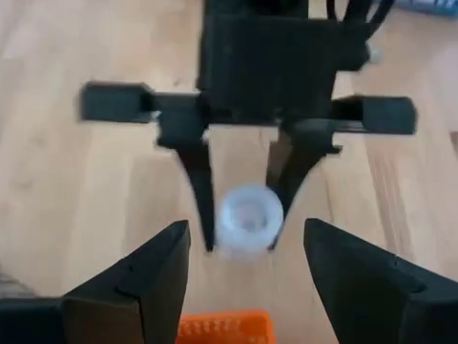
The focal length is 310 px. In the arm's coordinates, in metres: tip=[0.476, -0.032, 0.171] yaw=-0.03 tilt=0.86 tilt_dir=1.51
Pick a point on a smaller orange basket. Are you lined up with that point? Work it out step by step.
Smaller orange basket: at (237, 328)
Spot straight below the gripper: (225, 296)
Gap right in the image ≈ 0.006 m
Gap up in the image ≈ -0.025 m
Image right, in the arm's axes = (cos(yaw), sin(yaw)) = (cos(-0.03), sin(-0.03)) = (1.000, -0.030)
Image up, in the arm's axes = (-sin(yaw), cos(yaw)) = (0.030, 1.000)
Move = gap right × image right + gap up × image up = 0.006 × (1.000, -0.030) + (-0.025) × (0.030, 1.000) = (0.005, -0.025) m
Target = tip + move = (0.476, -0.032) + (0.005, -0.025) = (0.481, -0.057) m
Length of the move = √(0.005² + (-0.025)²) = 0.025 m
Lined up (within 0.02 m)? 0.025 ≥ 0.02, so no
